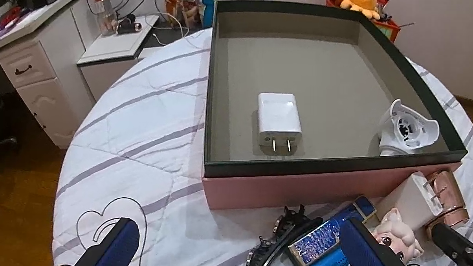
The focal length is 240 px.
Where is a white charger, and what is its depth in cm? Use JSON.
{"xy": [279, 123], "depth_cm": 20.7}
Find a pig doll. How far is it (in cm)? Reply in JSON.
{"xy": [398, 237], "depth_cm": 13.4}
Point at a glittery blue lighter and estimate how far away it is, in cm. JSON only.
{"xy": [318, 241], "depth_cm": 15.7}
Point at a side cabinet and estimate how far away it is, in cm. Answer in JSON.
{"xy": [121, 44], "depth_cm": 88.9}
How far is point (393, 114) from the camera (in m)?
0.19
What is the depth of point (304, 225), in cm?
16.7
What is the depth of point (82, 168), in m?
0.20
